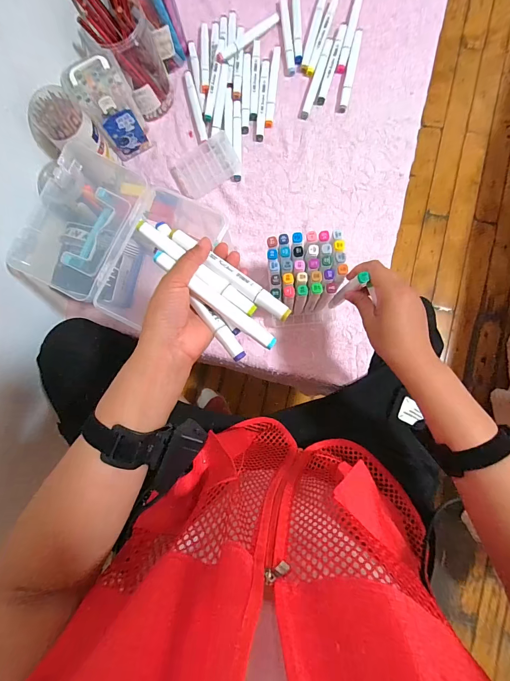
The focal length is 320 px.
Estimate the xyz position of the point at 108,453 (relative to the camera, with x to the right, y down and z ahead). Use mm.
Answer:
(-130, 100, 283)

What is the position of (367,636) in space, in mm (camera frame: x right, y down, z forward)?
(69, 183, 197)

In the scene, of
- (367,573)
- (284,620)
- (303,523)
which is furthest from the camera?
(303,523)

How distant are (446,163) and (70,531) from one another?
1.329 m

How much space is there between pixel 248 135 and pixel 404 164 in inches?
11.20

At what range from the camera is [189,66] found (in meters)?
0.608

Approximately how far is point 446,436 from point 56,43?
2.417 ft

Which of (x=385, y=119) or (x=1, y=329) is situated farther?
(x=385, y=119)

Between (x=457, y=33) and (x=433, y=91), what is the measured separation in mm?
227

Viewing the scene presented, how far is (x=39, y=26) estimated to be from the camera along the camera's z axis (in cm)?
43.9

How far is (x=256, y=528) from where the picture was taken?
0.291 metres

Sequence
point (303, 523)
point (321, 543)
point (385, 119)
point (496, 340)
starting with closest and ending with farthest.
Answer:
1. point (321, 543)
2. point (303, 523)
3. point (385, 119)
4. point (496, 340)

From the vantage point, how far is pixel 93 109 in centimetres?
49.5

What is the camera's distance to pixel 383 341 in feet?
1.215

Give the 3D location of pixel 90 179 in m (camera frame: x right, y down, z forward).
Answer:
(-0.264, -0.258, 0.513)

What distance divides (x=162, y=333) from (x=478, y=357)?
3.389ft

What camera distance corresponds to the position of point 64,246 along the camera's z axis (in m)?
0.543

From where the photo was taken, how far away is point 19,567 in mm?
263

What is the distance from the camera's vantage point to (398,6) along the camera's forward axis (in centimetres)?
58.5

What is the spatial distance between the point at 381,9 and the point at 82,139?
1.939ft

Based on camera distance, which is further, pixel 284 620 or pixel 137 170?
pixel 137 170

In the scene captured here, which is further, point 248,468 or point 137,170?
point 137,170

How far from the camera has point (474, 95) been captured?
1.050 m
